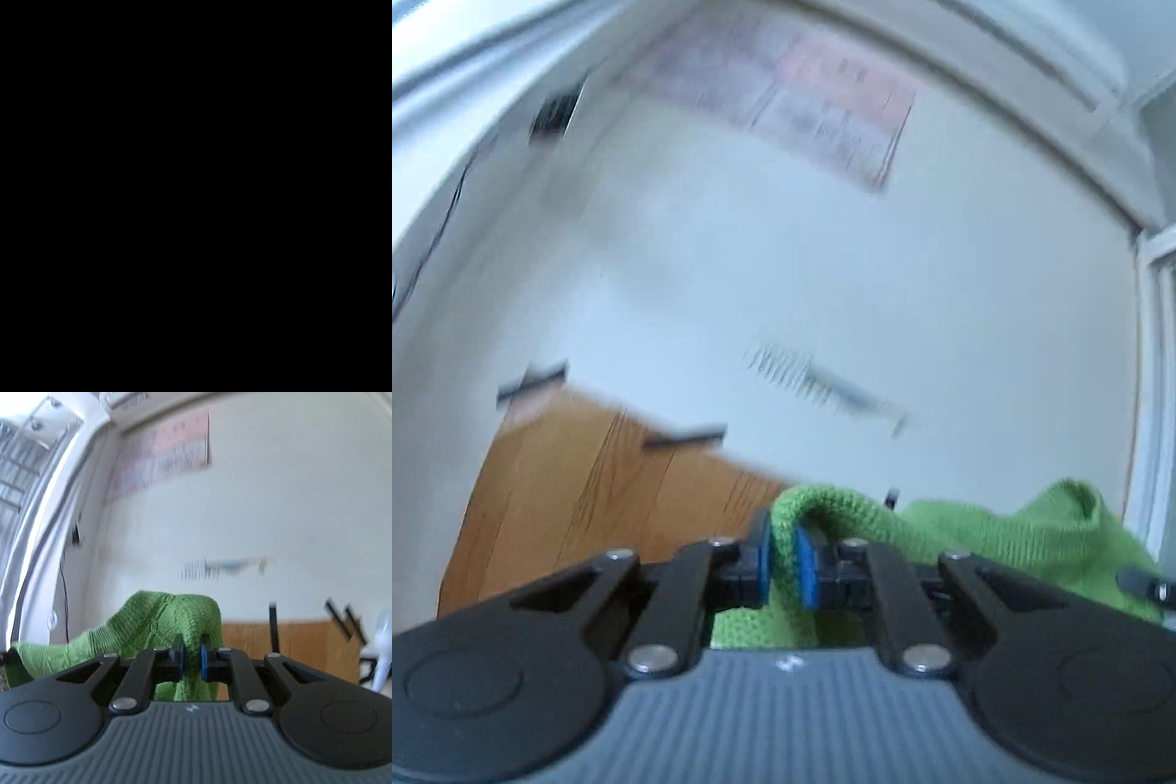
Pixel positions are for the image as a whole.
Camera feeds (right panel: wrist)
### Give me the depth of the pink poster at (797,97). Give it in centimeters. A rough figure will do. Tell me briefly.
It's about 88 cm away.

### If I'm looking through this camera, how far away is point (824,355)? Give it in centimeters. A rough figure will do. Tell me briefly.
About 70 cm.

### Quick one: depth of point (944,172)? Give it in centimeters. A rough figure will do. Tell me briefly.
That's 90 cm.

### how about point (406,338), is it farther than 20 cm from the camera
Yes.

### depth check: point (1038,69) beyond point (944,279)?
Yes.

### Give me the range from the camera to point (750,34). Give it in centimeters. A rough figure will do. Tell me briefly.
92 cm or so.

